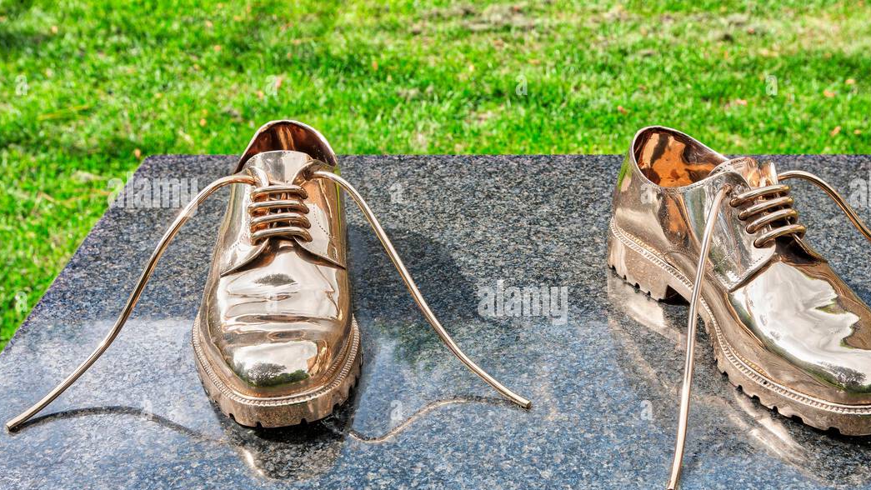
[request] In the actual world, the treaded rubber-like sole near (x=738, y=368) is how far from the shoe upper near (x=754, y=274)? Answer in inches.
[reply] approximately 2.8 in
[request] Checking: how far is the shoe upper near (x=754, y=274) from my camera right now? Answer in inches.
[reply] approximately 38.0 in
